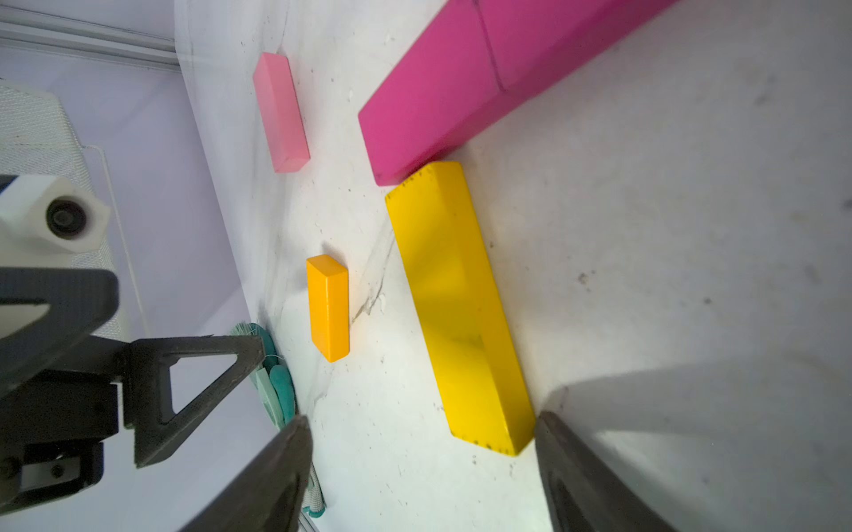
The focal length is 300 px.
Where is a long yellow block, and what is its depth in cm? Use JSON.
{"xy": [460, 304], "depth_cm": 10.0}
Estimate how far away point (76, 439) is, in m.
0.151
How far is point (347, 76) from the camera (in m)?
0.144
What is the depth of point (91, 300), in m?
0.095
